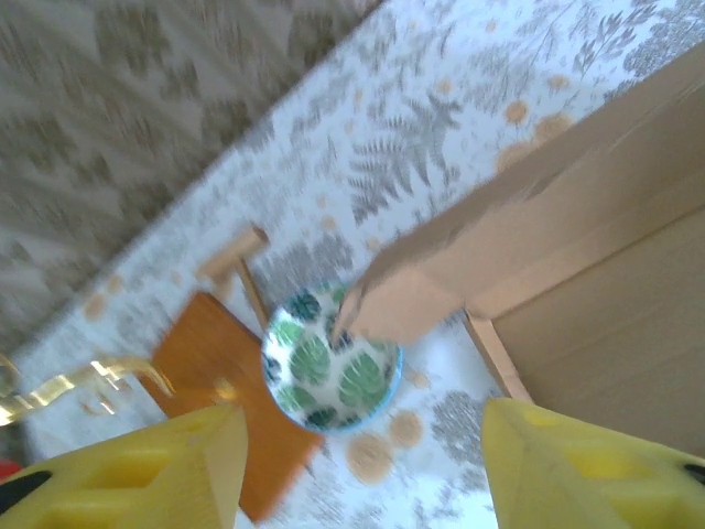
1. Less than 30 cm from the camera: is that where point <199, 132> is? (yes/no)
No.
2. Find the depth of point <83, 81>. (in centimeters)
40.2 cm.
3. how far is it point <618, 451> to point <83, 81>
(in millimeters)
494 mm.
